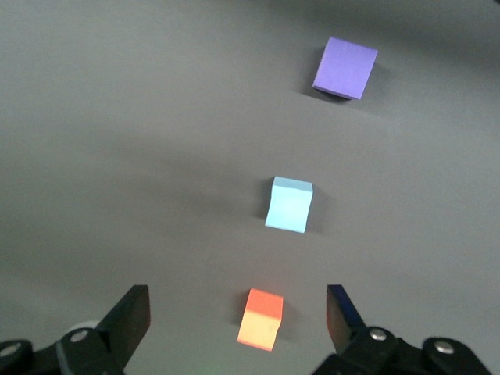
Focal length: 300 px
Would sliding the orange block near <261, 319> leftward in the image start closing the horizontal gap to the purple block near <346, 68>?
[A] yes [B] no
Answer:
B
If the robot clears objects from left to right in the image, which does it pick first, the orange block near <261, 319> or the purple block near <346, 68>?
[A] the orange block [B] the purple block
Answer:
A
